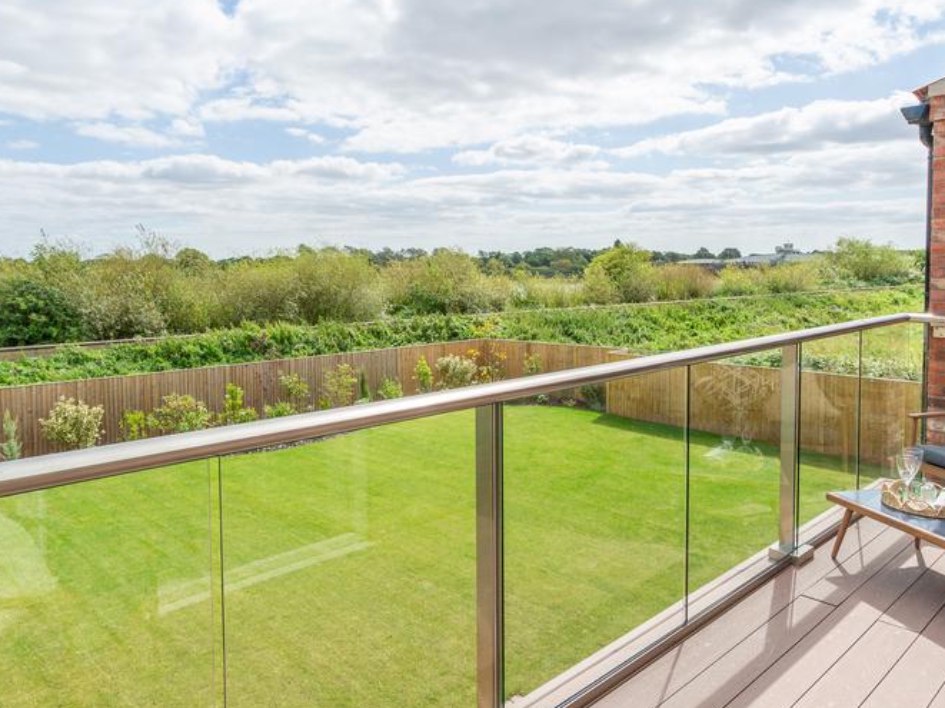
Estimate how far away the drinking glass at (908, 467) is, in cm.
342.0
